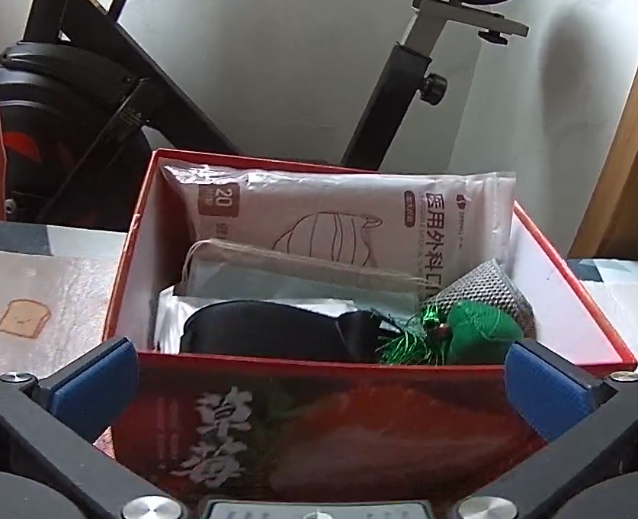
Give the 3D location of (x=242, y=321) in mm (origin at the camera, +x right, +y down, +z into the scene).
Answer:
(-47, 39, 350)

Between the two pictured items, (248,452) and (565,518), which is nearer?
(565,518)

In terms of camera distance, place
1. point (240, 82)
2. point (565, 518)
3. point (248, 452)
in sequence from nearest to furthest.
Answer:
point (565, 518)
point (248, 452)
point (240, 82)

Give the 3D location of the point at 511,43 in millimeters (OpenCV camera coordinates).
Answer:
(389, -428, 1044)

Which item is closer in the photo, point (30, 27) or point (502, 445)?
point (502, 445)

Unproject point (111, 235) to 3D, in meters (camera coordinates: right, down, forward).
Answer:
(-0.213, -0.022, 0.560)

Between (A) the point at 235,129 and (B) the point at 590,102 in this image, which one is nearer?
(B) the point at 590,102

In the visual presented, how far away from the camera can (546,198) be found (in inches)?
36.14

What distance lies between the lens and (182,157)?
0.438 m

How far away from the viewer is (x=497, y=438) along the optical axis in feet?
1.064

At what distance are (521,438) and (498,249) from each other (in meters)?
0.178

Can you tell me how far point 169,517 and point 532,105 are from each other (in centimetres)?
103.8

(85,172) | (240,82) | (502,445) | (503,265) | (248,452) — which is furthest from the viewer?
(240,82)

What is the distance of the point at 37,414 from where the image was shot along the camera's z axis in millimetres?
83

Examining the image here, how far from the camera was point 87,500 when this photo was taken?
64 millimetres

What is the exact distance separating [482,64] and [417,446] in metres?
1.054

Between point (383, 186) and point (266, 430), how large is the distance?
235mm

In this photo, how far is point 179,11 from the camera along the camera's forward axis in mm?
1066

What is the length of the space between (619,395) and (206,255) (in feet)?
1.109

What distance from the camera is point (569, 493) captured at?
67 millimetres

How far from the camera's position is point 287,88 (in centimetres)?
118.4

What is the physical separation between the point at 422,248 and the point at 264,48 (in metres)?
0.821

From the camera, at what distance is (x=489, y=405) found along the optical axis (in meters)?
0.303
